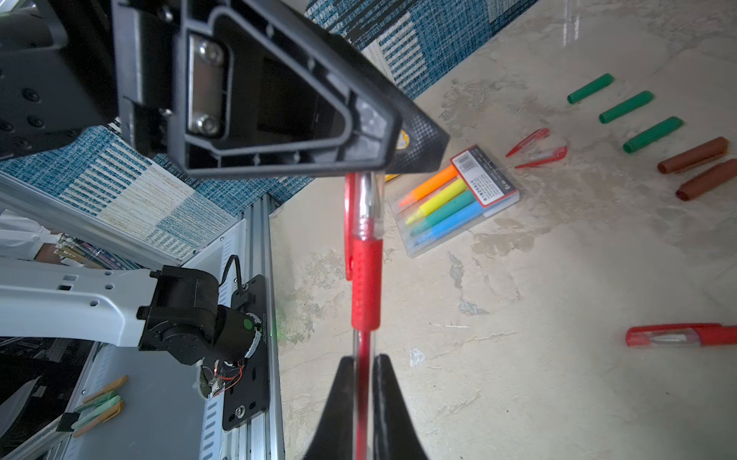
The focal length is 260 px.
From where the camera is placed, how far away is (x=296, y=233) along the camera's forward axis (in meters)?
0.474

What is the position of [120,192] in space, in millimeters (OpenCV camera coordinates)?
(-485, -65, 516)

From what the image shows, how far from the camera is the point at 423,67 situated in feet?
1.751

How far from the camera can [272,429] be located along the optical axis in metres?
0.307

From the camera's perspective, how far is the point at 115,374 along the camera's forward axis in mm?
540

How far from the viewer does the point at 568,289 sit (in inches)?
8.98

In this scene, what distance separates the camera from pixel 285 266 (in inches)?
17.50

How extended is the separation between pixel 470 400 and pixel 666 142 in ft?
0.960

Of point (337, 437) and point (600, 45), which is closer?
point (337, 437)

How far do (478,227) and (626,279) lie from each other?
0.127 meters

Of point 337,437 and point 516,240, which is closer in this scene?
point 337,437

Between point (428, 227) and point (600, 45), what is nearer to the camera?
point (428, 227)

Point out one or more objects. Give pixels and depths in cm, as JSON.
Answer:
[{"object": "red gel pen", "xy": [366, 279], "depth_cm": 8.8}]

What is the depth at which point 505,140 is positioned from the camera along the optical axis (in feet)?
1.118

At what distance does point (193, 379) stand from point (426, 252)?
41.4cm

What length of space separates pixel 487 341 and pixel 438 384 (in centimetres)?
5.9

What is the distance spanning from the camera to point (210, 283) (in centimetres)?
33.1

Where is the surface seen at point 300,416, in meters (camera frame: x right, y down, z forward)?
(-0.073, 0.202, 0.297)
